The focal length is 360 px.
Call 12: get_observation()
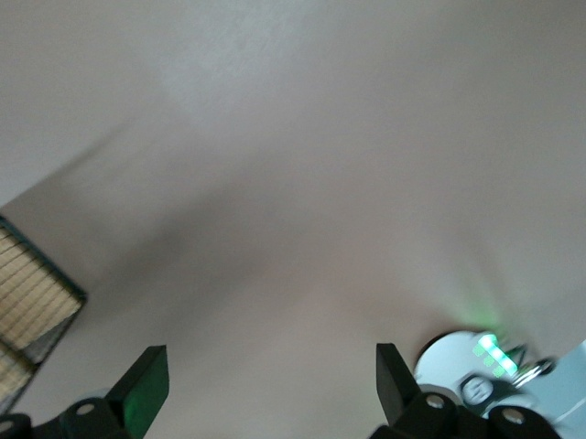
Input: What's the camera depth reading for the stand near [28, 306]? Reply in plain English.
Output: The stand near [28, 306] appears at a camera distance of 42.4 cm.
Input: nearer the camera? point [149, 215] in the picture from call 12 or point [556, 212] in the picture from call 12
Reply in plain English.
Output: Between point [149, 215] in the picture from call 12 and point [556, 212] in the picture from call 12, the one that comes first in depth is point [149, 215] in the picture from call 12.
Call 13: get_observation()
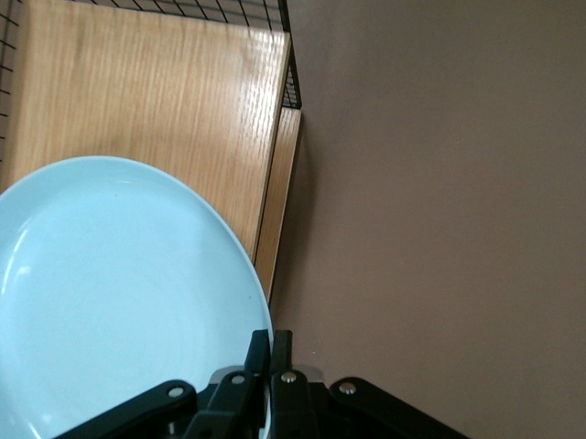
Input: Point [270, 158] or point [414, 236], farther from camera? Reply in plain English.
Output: Seen from the camera, of point [270, 158] and point [414, 236] the further one is point [414, 236].
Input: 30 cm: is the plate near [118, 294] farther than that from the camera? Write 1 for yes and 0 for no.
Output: 0
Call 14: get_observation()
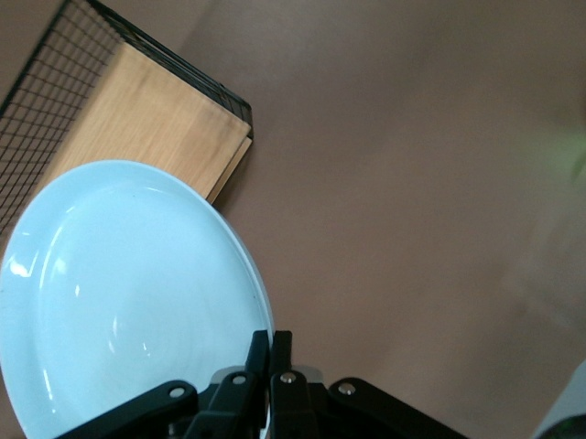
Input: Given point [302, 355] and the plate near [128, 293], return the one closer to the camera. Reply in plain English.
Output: Looking at point [302, 355] and the plate near [128, 293], the camera sits closer to the plate near [128, 293].
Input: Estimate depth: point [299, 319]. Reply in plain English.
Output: The camera is separated from point [299, 319] by 59.0 cm.
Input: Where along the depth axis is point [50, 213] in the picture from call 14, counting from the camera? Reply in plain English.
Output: Point [50, 213] in the picture from call 14 has a depth from the camera of 18.2 cm.
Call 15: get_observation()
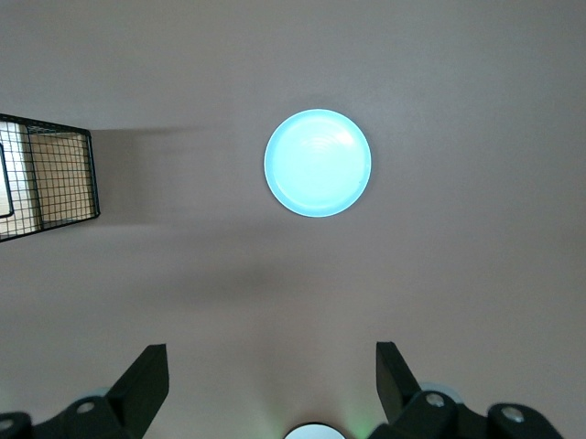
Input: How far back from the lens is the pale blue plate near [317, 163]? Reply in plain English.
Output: In this image, the depth of the pale blue plate near [317, 163] is roughly 62.6 cm.
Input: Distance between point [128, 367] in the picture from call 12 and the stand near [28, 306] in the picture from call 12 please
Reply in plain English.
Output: As the crow flies, point [128, 367] in the picture from call 12 to the stand near [28, 306] in the picture from call 12 is 18.0 cm.
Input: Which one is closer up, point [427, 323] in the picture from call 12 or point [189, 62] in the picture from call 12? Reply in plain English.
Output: Of point [427, 323] in the picture from call 12 and point [189, 62] in the picture from call 12, the lower depth value goes to point [189, 62] in the picture from call 12.
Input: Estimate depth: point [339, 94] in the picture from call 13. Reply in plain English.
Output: Judging by eye, point [339, 94] in the picture from call 13 is 34.6 cm from the camera.
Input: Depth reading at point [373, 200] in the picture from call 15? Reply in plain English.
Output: From the lens, point [373, 200] in the picture from call 15 is about 63.7 cm away.
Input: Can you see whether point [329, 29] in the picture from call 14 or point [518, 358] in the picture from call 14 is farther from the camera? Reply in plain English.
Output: Between point [329, 29] in the picture from call 14 and point [518, 358] in the picture from call 14, the more distant from the lens is point [518, 358] in the picture from call 14.
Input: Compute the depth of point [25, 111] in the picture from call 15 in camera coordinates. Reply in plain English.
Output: Point [25, 111] in the picture from call 15 appears at a camera distance of 62.7 cm.
